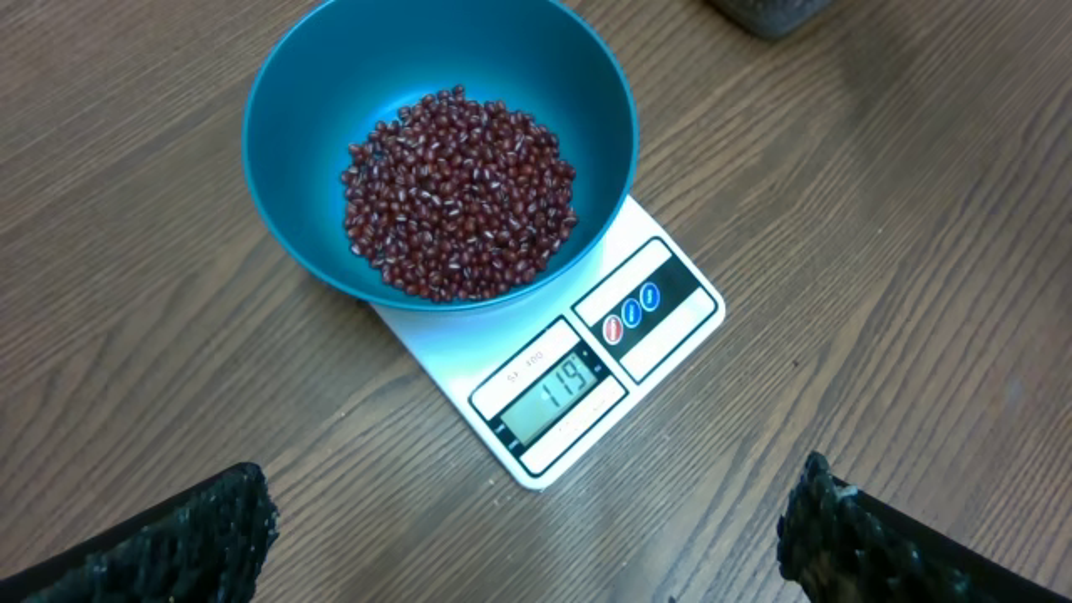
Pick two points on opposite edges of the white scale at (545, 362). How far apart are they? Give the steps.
Actual size ≈ 15.2 cm
Edge pixels: (453, 402), (664, 229)
Size in pixels = √((664 − 453)² + (402 − 229)²) = 273 px
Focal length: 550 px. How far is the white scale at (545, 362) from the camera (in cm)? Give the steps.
Depth = focal length × actual size / size in pixels = 550 × 15.2 / 273 = 30.6 cm
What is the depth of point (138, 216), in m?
0.317
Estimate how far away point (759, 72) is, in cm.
37.5
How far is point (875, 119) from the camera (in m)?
0.370
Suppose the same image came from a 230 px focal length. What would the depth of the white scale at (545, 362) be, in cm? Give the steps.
Depth = focal length × actual size / size in pixels = 230 × 15.2 / 273 = 12.8 cm
